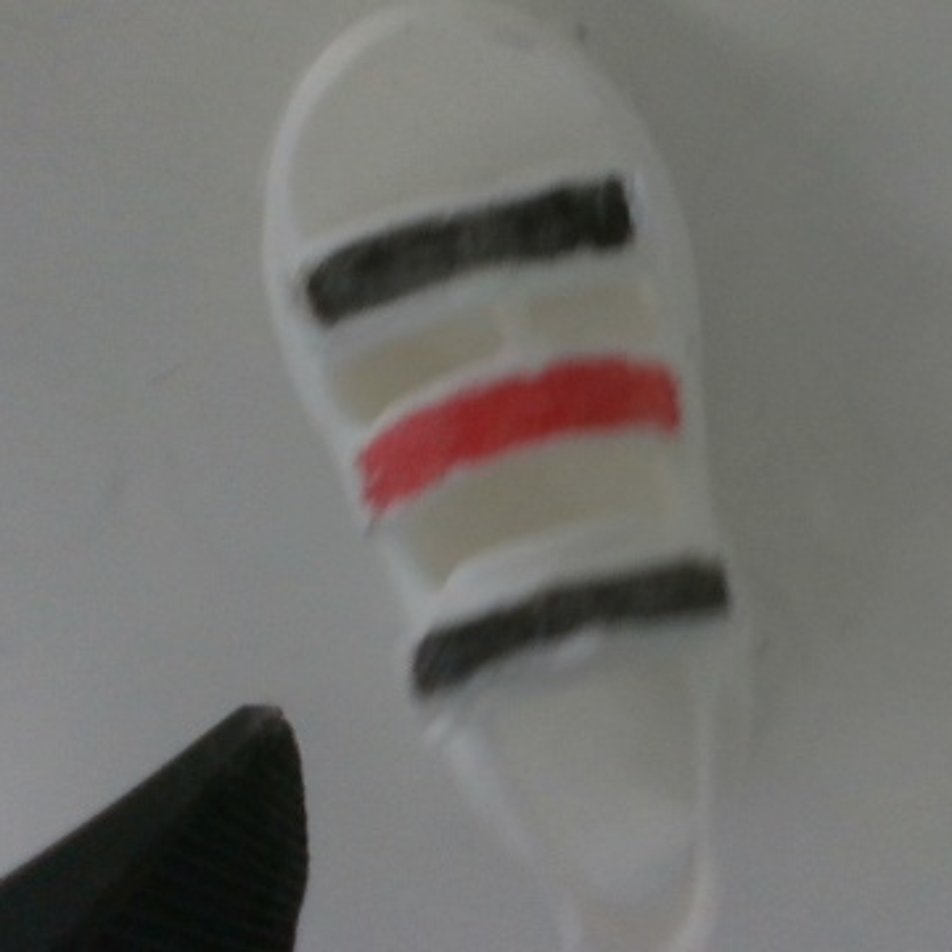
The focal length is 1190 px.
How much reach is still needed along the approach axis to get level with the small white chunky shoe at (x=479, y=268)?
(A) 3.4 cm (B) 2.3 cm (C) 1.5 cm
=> A
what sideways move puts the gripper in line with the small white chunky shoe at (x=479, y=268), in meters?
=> Left 0.020 m.
